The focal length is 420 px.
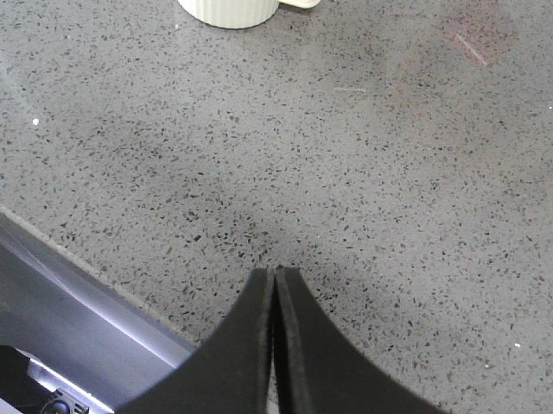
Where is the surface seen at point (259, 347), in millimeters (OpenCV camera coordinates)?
(-2, 27, 75)

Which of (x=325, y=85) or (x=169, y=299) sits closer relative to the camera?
(x=169, y=299)

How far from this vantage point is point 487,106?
30.1 cm

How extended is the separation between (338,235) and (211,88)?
12.3 cm

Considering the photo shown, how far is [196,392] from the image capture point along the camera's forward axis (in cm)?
6.1

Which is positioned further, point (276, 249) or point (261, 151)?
point (261, 151)

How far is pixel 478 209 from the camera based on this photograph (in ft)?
0.853

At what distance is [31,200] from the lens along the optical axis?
221mm

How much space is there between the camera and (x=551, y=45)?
34.4cm

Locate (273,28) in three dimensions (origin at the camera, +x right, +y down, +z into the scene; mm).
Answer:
(0, -119, 303)

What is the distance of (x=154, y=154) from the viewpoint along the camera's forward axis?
0.799ft

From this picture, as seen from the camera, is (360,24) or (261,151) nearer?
(261,151)

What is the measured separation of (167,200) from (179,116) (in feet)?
0.186

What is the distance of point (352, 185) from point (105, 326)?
0.154m

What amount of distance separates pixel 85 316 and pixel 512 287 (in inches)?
8.92

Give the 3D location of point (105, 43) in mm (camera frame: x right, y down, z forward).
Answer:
(-107, -98, 273)

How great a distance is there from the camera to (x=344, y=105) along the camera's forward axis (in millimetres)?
282

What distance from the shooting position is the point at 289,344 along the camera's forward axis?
7.5 cm

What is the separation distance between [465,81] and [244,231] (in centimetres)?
20.1

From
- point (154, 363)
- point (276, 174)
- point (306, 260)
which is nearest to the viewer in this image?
point (154, 363)

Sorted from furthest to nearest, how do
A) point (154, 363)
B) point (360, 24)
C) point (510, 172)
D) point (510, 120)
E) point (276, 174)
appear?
point (360, 24) > point (510, 120) > point (510, 172) > point (276, 174) > point (154, 363)

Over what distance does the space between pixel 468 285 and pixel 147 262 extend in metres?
0.173

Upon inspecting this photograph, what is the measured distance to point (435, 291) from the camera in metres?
0.231
